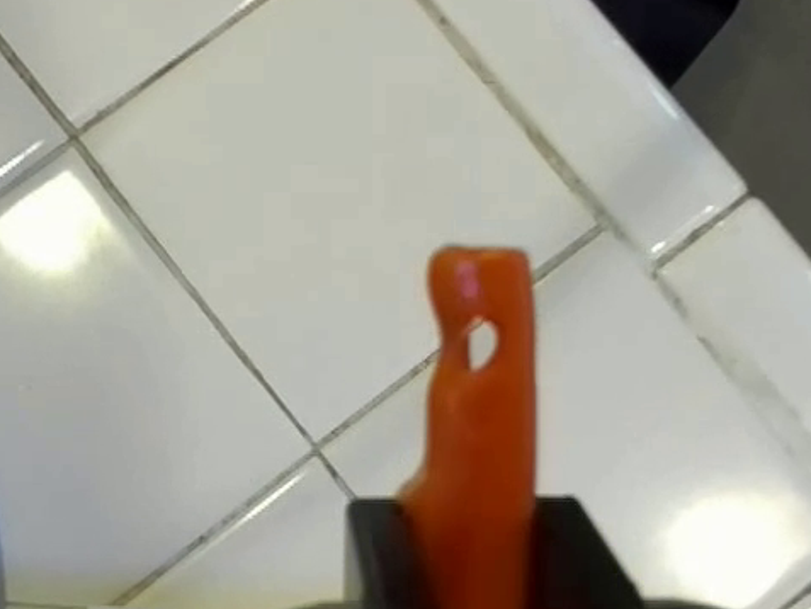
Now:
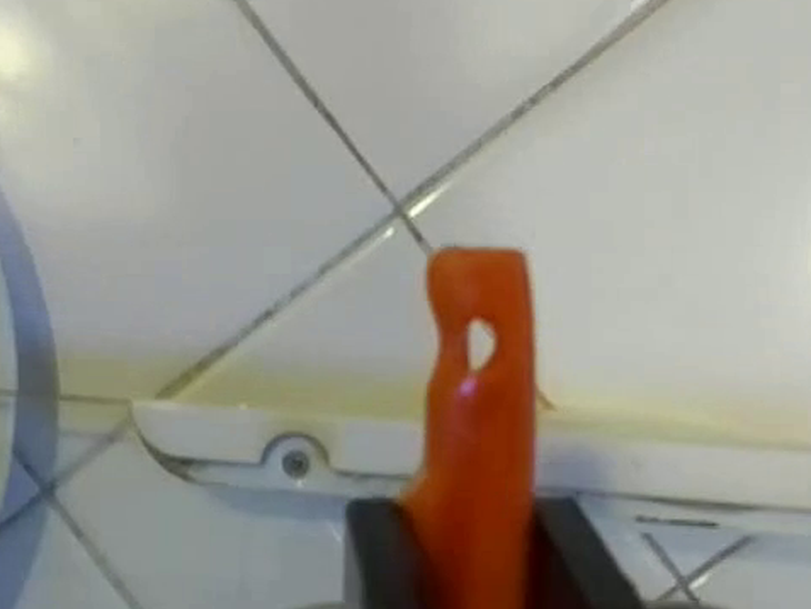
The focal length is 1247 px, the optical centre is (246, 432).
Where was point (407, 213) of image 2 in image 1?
[323, 453]
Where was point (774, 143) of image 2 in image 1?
[623, 400]
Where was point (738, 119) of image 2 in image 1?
[593, 380]
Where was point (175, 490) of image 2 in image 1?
out of view
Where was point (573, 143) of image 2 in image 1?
hidden
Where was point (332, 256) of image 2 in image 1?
[257, 489]
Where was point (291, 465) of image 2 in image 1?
out of view
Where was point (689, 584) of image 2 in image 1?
out of view
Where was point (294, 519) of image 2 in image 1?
out of view
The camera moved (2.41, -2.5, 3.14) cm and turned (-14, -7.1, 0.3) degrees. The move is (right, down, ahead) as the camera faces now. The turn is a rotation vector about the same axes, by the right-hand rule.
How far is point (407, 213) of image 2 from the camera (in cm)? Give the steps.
In image 1: (323, 453)
Lens distortion: small
With the camera's turn undone = (323, 453) rotated by (14, 7.1, -0.3) degrees = (484, 140)
Parallax in x = 484 - 407 = 77 px
Pixels from centre = 484 - 246 = 238 px
Depth = (focal length × move right - pixels from centre × move ahead) / parallax = (1247 × 2.41 - 238 × 3.14) / 77 = (3005.27 - 747.32) / 77 = 2257.95 / 77 = 29.3 cm
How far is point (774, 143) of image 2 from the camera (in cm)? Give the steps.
In image 1: (623, 400)
Lens distortion: small
With the camera's turn undone = (623, 400) rotated by (14, 7.1, -0.3) degrees = (817, 75)
Parallax in y = 75 - 143 = -68 px
Pixels from centre = 75 - 432 = -357 px
Depth = (focal length × move down - pixels from centre × move ahead) / parallax = (1247 × (-2.5) - (-357) × 3.14) / (-68) = (-3117.5 - (-1120.98)) / (-68) = -1996.52 / (-68) = 29.4 cm
